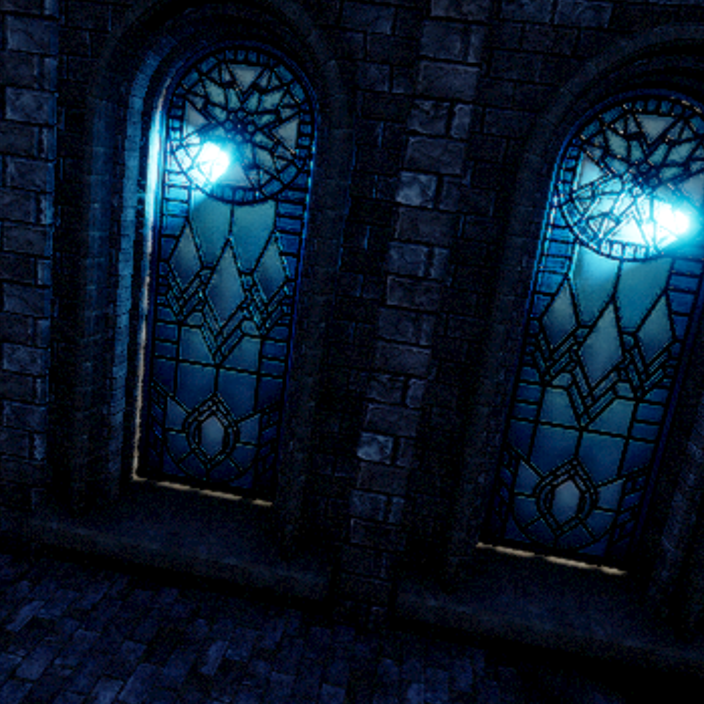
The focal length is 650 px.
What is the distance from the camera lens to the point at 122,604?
5248 mm

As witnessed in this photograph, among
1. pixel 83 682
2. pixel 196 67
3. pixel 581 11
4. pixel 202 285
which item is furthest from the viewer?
pixel 202 285

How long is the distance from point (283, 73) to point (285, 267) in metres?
1.47

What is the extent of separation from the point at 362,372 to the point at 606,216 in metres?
2.14

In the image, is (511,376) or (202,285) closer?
(511,376)

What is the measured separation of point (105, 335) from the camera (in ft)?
16.4

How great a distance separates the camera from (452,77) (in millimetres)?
4228

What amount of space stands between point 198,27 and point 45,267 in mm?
2131

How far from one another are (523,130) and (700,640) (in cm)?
391

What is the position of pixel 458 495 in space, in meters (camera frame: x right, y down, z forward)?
(0.78, 1.03, 4.79)

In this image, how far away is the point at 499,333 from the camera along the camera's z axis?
4415 millimetres

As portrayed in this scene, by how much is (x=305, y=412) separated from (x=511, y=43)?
2888 millimetres

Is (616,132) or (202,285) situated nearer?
(616,132)

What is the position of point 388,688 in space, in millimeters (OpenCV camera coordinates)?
(261, 2438, 4815)

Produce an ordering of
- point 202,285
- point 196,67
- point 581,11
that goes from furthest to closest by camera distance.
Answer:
point 202,285
point 196,67
point 581,11

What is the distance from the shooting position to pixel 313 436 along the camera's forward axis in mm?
4917

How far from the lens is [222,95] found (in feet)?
16.0

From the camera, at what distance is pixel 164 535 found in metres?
5.16

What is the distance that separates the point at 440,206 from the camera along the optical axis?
175 inches

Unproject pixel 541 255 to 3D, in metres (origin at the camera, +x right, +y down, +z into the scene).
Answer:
(1.44, -0.75, 4.90)

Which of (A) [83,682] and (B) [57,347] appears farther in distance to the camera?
(B) [57,347]

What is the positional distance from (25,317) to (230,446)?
1962mm

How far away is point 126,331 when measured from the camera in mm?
5122
